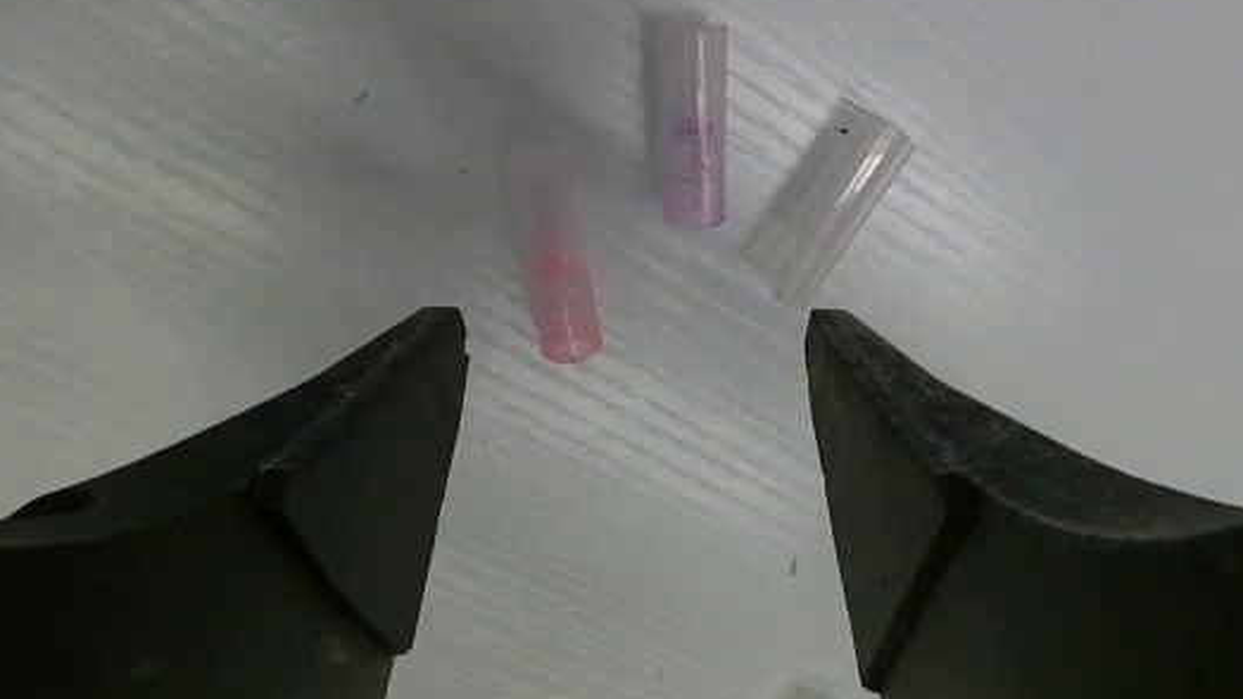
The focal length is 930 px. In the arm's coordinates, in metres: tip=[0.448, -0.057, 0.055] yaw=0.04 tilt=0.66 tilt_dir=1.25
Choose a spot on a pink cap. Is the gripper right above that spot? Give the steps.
Pink cap: pixel (545, 177)
Where the gripper would land: (594, 263)
Error right in the picture ≈ -0.008 m
Error up in the picture ≈ 0.017 m
Picture right, in the arm's axes = (cos(yaw), sin(yaw)) = (cos(0.04), sin(0.04)) = (0.999, 0.040)
Picture up, in the arm's axes = (-sin(yaw), cos(yaw)) = (-0.040, 0.999)
Move = error right × picture right + error up × picture up = -0.008 × (0.999, 0.040) + 0.017 × (-0.040, 0.999) = (-0.009, 0.017) m
Goal = tip + move = (0.448, -0.057) + (-0.009, 0.017) = (0.439, -0.040) m
Length of the move = √((-0.009)² + 0.017²) = 0.019 m
Lined up (within 0.02 m)? 0.019 < 0.02, so yes
